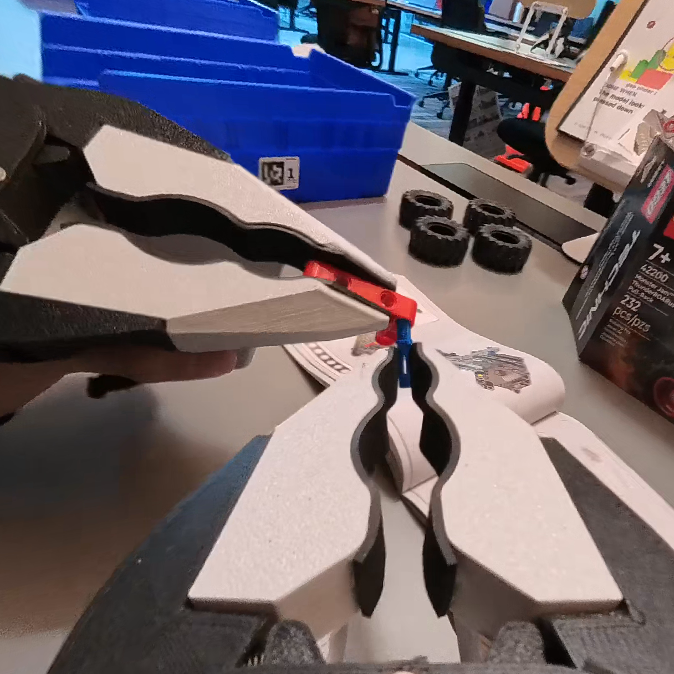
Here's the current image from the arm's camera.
How far apart, point to point, are the surface at column 104, row 122 and the surface at column 12, row 256, in inches? Approx. 2.1 in
what is distance between the surface at column 288, row 144 and the surface at column 531, row 124
Report lengths in inches. Approx. 86.5 in
So how far is the surface at column 346, row 115 from the surface at column 612, row 501, in inches? Approx. 17.5 in
Is the surface at column 531, row 124 at less than 200 in from the camera? Yes
Work out how far the surface at column 612, row 501 is from the camera's viewpoint. Report lengths in inches. Approx. 2.7 in
I want to know how far the surface at column 104, row 122 is from the camera. Report lengths in inches. Approx. 6.3 in
